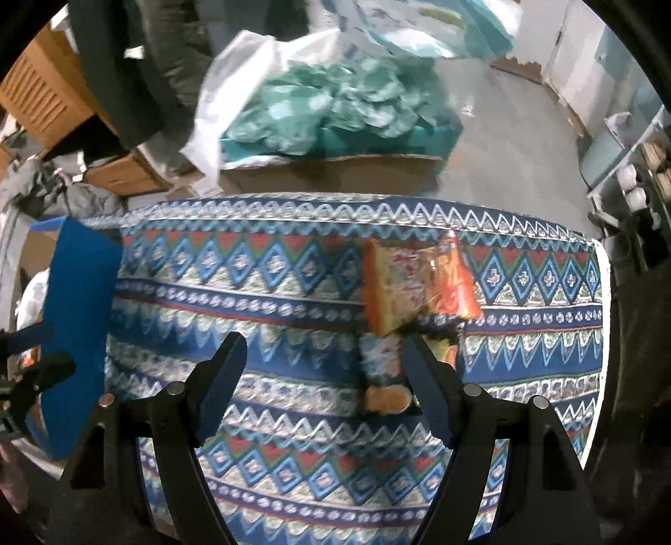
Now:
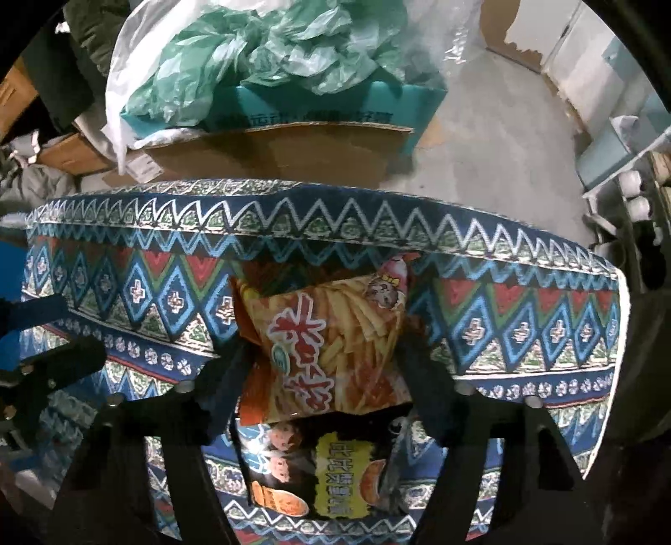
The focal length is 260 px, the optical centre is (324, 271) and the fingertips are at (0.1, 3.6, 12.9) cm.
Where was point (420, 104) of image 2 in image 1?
[444, 139]
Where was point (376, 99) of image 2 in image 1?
[416, 138]
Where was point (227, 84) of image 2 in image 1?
[320, 127]
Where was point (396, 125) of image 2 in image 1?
[429, 155]
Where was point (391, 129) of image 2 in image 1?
[426, 158]
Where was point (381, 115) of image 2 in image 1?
[418, 148]
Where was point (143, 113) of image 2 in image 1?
[251, 141]
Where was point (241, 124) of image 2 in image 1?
[321, 155]
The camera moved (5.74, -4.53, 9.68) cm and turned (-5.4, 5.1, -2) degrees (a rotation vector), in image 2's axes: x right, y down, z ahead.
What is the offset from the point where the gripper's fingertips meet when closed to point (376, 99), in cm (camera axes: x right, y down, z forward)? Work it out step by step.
Same point in image 1: (416, 138)
Lens distortion: too large to triangulate
Estimated depth ≈ 20.1 cm
Right of the camera ≈ 4.9 cm
Down from the camera ≈ -16.1 cm
From the fingertips = (right, down, depth) - fingertips = (4.9, -16.1, 20.1) - (0.1, 3.6, 12.9) = (4.8, -19.7, 7.2) cm
Is that point where the fingertips would close? no
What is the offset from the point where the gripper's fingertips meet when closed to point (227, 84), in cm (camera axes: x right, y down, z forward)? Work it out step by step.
Same point in image 1: (320, 127)
Lens distortion: too large to triangulate
Estimated depth ≈ 16.4 cm
Right of the camera ≈ -8.1 cm
Down from the camera ≈ -15.6 cm
From the fingertips = (right, down, depth) - fingertips = (-8.1, -15.6, 16.4) - (0.1, 3.6, 12.9) = (-8.2, -19.2, 3.5) cm
Is that point where the fingertips would close? no
